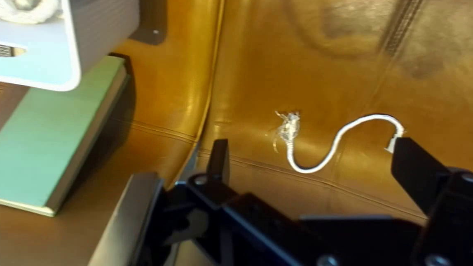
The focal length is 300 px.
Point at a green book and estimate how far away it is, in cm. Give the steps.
Location: (57, 134)
Endpoints: (16, 107), (91, 148)
Span in the image = sqrt((91 - 16)^2 + (148 - 107)^2) = 85 px
True span ≈ 10.9 cm
Distance = focal length * true span / span in the image = 300 * 10.9 / 85 = 38.5 cm
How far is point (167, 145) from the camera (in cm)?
44.0
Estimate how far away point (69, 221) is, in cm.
35.1
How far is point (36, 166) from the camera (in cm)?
35.7
